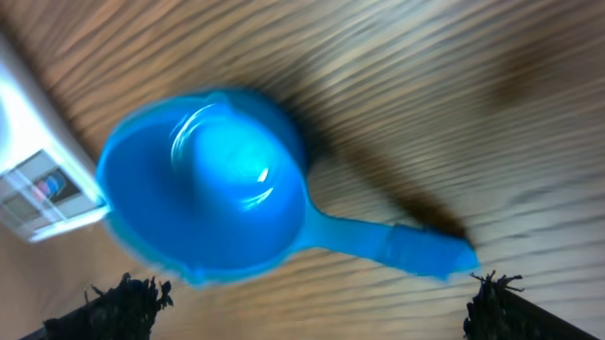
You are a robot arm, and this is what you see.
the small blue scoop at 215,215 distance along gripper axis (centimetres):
8
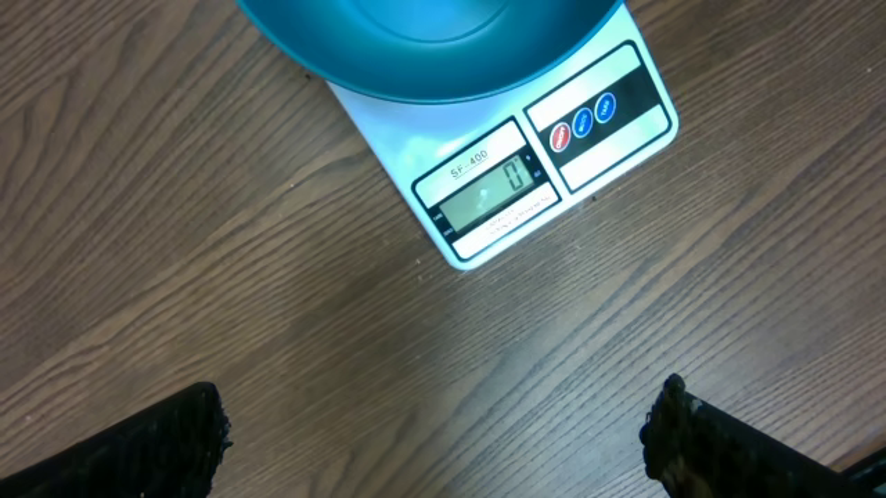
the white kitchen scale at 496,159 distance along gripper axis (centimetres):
17
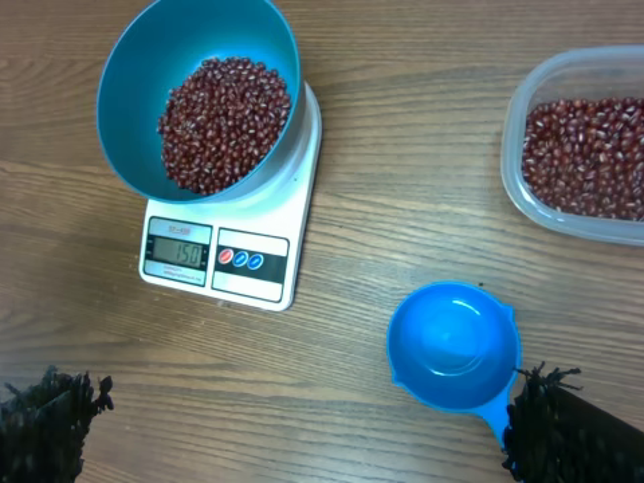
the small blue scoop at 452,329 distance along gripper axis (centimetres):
19
